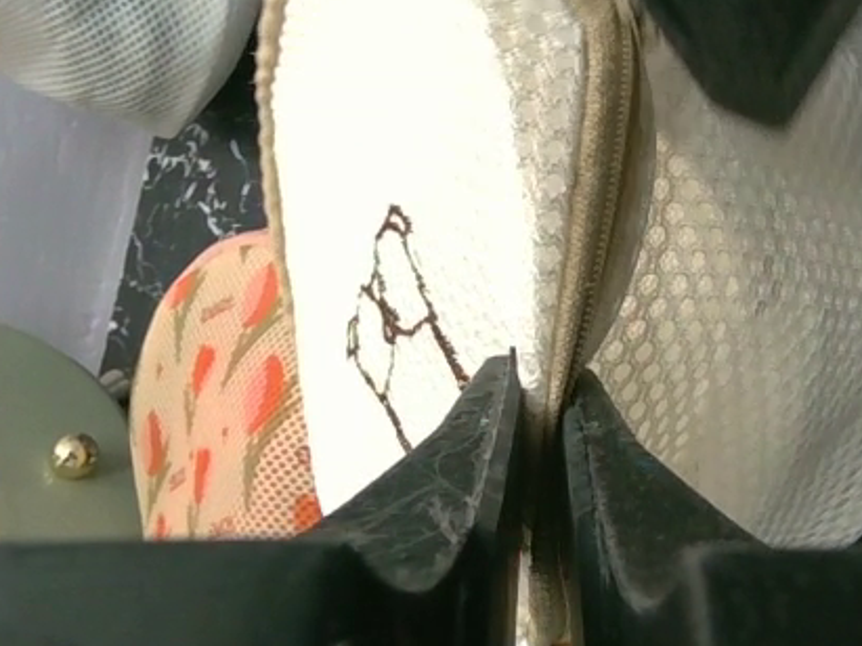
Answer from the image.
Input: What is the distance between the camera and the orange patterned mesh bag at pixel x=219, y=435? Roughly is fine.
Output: Approximately 14 inches.
